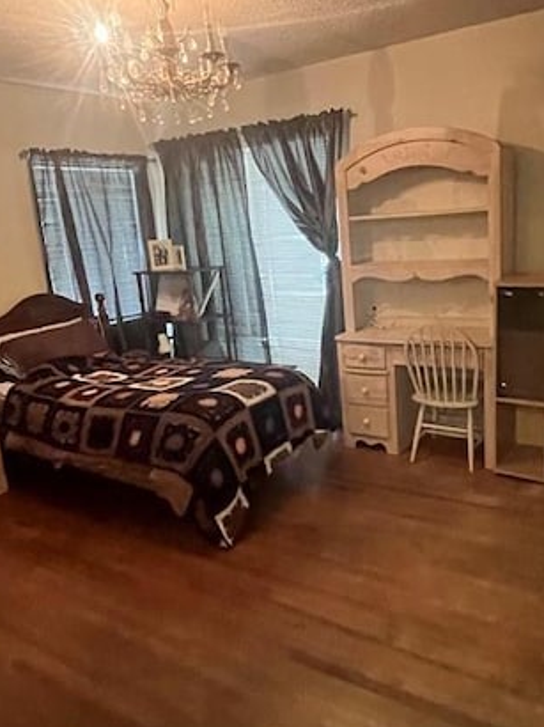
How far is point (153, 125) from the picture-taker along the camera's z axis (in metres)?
4.91

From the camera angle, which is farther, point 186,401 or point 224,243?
point 224,243

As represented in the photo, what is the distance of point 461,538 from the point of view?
109 inches

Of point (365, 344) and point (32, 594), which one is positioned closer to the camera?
point (32, 594)

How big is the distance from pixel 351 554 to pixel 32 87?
12.1ft

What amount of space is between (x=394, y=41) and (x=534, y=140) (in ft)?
3.42

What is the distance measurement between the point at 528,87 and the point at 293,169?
155cm

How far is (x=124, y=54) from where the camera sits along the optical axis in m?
2.62

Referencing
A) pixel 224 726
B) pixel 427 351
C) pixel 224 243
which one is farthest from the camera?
pixel 224 243

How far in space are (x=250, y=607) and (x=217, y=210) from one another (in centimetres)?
313

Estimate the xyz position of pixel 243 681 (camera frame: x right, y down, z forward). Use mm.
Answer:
(-84, 1070, 2064)

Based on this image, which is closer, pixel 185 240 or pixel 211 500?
pixel 211 500

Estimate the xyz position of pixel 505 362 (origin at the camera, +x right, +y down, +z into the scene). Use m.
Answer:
(1.31, 0.00, 3.30)

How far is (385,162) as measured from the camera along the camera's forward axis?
3559 mm

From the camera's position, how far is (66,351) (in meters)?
4.30

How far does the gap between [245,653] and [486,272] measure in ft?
7.78

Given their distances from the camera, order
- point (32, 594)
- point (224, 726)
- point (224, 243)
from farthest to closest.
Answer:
point (224, 243) > point (32, 594) > point (224, 726)

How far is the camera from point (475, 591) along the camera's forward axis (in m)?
2.38

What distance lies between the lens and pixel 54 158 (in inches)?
174

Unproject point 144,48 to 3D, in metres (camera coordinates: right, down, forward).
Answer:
(-0.50, -1.28, 2.58)

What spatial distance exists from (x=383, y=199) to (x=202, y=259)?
1.58 metres

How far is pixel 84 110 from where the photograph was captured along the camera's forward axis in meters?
4.63

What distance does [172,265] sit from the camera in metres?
4.85
